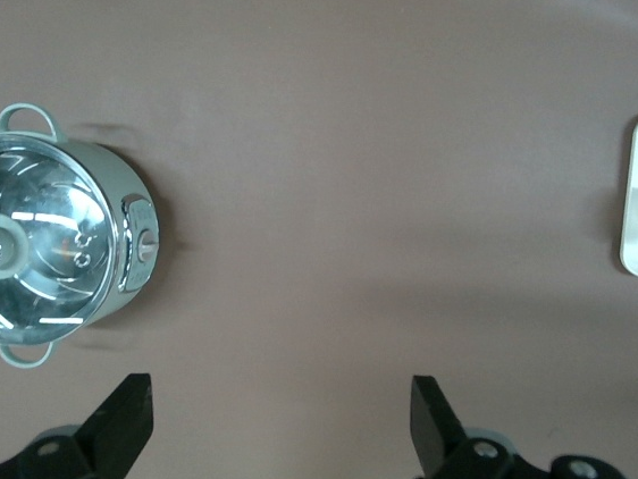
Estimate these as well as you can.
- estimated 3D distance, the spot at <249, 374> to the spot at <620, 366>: 52.8 cm
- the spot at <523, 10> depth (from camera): 57.3 cm
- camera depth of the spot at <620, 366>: 62.9 cm
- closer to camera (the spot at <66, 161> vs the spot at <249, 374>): the spot at <66, 161>
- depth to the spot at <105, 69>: 59.1 cm
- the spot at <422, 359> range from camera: 63.3 cm
